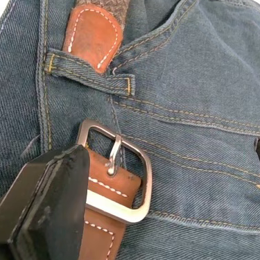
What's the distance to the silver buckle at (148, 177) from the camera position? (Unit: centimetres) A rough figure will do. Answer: 13 centimetres
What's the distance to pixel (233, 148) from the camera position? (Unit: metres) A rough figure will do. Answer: 0.17 metres
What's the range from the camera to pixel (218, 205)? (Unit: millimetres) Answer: 149 millimetres
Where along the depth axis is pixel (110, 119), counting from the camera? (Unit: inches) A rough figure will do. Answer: 6 inches
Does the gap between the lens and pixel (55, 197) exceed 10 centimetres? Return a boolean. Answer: False
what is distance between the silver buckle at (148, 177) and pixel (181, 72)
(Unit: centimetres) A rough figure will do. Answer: 9 centimetres
